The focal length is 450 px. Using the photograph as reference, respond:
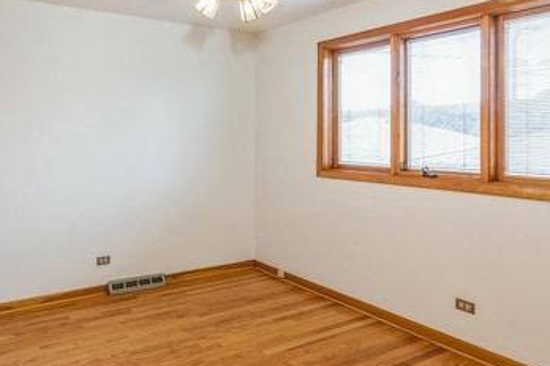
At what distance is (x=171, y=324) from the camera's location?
3.38 m

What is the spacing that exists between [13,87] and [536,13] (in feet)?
11.9

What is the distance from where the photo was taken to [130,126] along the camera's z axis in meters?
3.91

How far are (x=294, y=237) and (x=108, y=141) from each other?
1.98 metres

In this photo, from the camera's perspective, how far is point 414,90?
143 inches

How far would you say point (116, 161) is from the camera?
152 inches

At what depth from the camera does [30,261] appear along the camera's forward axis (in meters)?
3.44

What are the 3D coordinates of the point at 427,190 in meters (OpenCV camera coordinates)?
(1.04, 0.03, 3.43)

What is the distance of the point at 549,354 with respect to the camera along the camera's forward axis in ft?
9.56

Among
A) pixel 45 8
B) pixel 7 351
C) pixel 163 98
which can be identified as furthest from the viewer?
pixel 163 98

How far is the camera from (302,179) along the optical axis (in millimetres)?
4357

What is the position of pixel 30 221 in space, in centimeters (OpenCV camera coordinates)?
(-199, 32, 342)

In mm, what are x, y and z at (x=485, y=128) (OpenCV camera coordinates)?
(1318, -368, 3147)

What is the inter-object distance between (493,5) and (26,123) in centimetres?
341

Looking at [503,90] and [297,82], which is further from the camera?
[297,82]

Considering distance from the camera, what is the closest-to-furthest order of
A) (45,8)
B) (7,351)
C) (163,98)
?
(7,351) < (45,8) < (163,98)

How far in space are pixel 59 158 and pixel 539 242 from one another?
3379mm

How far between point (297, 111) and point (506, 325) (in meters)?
2.30

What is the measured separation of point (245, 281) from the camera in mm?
4509

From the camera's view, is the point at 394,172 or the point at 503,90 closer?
the point at 503,90

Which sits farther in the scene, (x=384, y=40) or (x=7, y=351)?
(x=384, y=40)

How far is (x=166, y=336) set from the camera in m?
3.16

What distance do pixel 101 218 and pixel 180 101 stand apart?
133 cm
